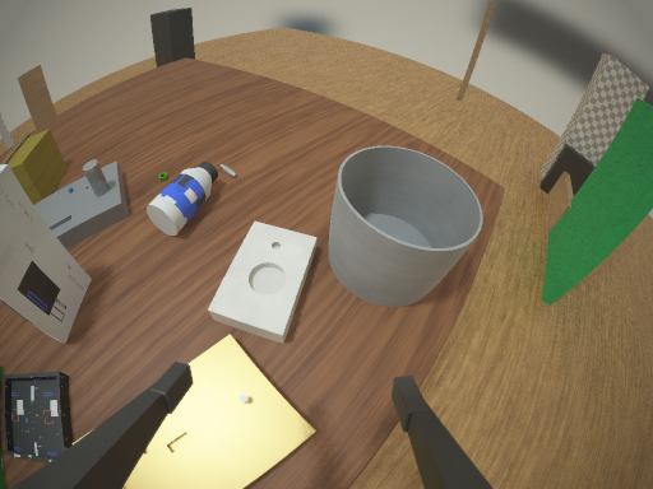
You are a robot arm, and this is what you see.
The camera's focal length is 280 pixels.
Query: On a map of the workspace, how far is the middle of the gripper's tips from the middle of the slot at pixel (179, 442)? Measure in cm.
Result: 9.4cm
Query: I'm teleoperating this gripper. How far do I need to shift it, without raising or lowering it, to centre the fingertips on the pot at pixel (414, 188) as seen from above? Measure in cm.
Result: 19.3cm
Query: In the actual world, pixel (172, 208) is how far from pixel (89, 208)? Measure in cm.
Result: 14.3cm
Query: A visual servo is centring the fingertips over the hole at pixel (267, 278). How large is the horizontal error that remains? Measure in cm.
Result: 12.0cm
